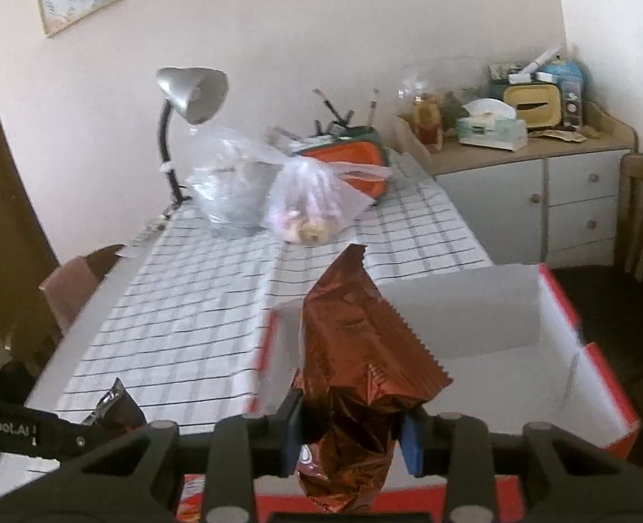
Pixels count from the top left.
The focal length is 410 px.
Query: What's the spatial distance between pixel column 590, row 172 and pixel column 61, row 173? Report lengths in centimetres. Reply in plain English.
Result: That's roughly 156.0 cm.
Query: What's the spatial distance between pixel column 413, row 169 and pixel column 134, row 169? Report lengths in centimetres. Reply in plain English.
Result: That's roughly 82.8 cm.
Query: What's the spatial distance between pixel column 98, row 175 and pixel column 231, row 131? Report lengths in centimetres. Reply in plain English.
Result: That's roughly 74.2 cm.
Query: Could you estimate how far pixel column 98, row 175 is from the camera? Report lengths in centimetres. Reply in plain English.
Result: I'd estimate 117.3 cm.
Query: Compute the depth of pixel column 413, row 169 in camera coordinates. Report lengths in centimetres. Reply in plain English.
Result: The depth is 94.1 cm.
Query: Determine whether pixel column 61, row 173 is positioned at a distance of less than 200 cm from the camera. Write 1 for yes and 0 for no.
Result: 1
Query: How far does pixel column 590, row 172 lie from the point of view of this shot? Report lengths in centimetres. Reply in plain English.
Result: Roughly 86.6 cm.
